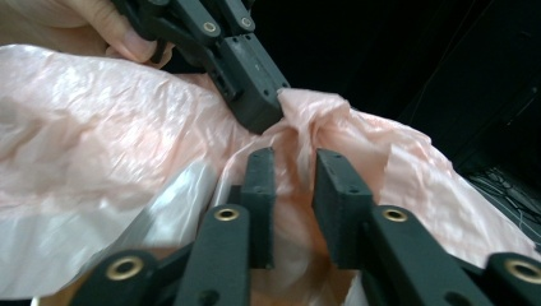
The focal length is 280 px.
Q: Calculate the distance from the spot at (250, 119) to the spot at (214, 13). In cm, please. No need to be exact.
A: 6 centimetres.
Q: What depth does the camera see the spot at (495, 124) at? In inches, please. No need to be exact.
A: 55 inches.
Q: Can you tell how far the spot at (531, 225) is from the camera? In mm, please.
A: 1684 millimetres.
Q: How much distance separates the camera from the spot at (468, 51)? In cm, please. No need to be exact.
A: 134 centimetres.
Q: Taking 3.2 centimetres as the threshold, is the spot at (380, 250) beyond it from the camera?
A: Yep.
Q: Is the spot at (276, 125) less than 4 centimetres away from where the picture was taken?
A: Nope.
